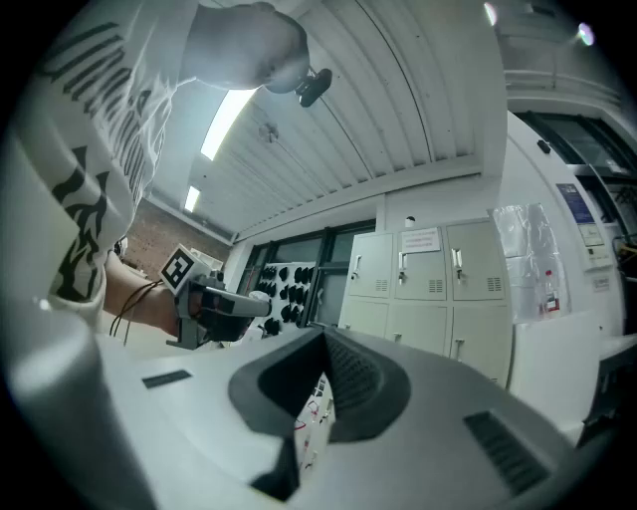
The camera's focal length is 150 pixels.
What depth would a depth sensor at the camera report for the surface at (x=194, y=232)?
A. 2.2 m
B. 3.6 m
Answer: B
Work out how far the lockers @ (x=429, y=280) is from the camera's viewpoint.
A. 0.7 m
B. 1.0 m
Answer: A
What's the z-distance of the surface at (x=351, y=296) from the camera?
A. 0.5 m
B. 0.9 m
C. 0.2 m
Answer: B
